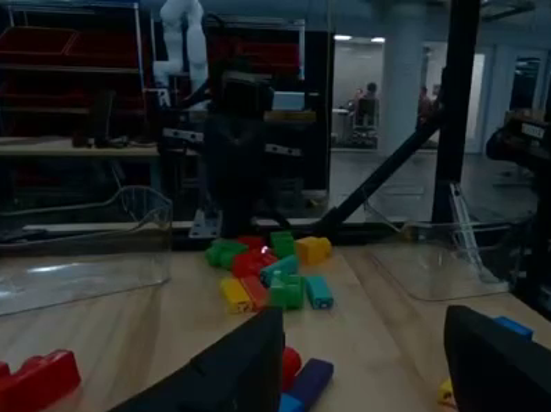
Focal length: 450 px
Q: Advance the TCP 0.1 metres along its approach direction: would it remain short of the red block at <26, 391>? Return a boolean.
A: true
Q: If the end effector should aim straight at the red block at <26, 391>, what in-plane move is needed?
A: left by 0.248 metres / down by 0.166 metres
